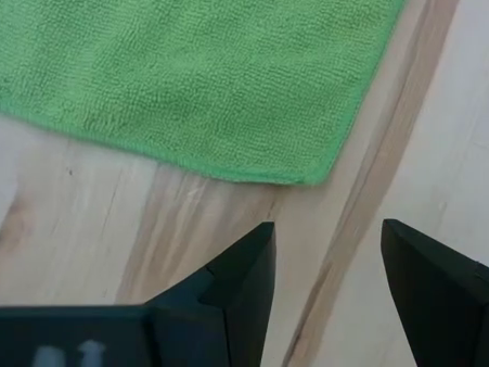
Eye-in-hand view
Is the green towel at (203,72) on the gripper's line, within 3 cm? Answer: Nope.
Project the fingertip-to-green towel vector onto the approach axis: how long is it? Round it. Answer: ~6 cm.
